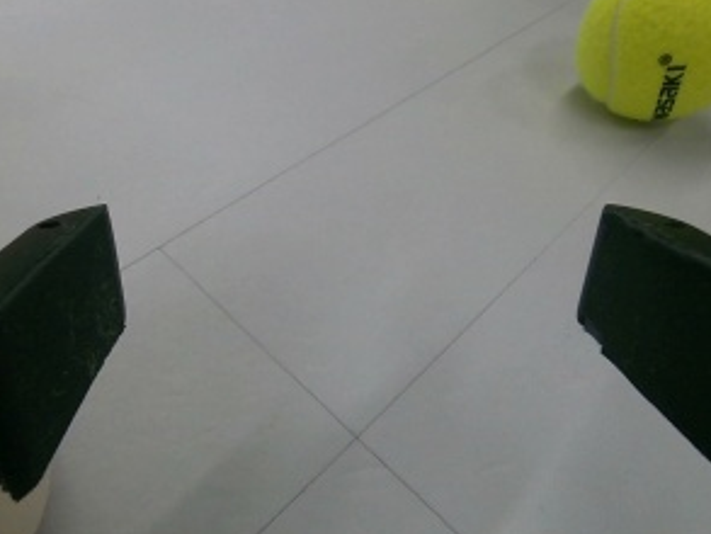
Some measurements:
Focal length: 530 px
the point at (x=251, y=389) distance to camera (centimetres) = 14
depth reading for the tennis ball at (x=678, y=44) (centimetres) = 20
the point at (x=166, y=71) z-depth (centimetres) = 24
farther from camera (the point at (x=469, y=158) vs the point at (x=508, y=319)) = point at (x=469, y=158)
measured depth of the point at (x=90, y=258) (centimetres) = 8
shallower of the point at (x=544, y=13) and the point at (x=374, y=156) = point at (x=374, y=156)
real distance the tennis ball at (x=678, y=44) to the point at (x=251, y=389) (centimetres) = 19
